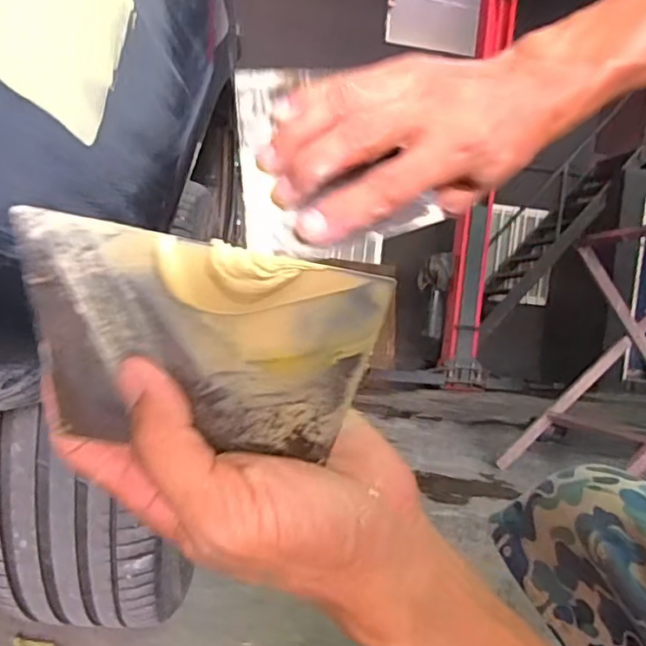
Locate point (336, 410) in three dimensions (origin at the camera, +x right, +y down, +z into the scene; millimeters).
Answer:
(4, 31, 203)

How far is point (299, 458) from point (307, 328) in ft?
0.176

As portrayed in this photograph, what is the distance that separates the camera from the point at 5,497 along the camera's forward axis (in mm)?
644

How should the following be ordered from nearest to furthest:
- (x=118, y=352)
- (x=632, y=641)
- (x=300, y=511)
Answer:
(x=300, y=511)
(x=118, y=352)
(x=632, y=641)

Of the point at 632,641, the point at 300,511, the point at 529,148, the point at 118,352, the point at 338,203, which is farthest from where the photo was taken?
the point at 632,641

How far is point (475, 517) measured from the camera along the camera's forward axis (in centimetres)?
173.1

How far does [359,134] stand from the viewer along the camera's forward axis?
0.965 ft

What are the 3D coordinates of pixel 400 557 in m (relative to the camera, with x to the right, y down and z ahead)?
(0.027, 0.084, 0.203)

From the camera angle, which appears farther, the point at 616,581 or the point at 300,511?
the point at 616,581

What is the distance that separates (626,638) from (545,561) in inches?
3.07

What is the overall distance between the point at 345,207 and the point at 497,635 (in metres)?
0.202

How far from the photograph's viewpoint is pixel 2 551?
66.7 cm

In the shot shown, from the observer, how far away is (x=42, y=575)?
2.273 ft

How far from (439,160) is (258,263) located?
159 millimetres

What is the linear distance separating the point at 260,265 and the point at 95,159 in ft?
0.999

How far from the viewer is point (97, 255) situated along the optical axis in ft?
0.624

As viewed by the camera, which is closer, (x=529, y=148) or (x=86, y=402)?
(x=86, y=402)

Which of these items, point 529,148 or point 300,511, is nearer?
point 300,511

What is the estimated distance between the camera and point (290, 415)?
0.677ft

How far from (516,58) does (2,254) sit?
32.6 cm

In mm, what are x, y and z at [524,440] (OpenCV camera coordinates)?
(848, 513, 2510)

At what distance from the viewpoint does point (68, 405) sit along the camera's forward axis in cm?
21.4

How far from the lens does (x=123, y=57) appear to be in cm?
44.3
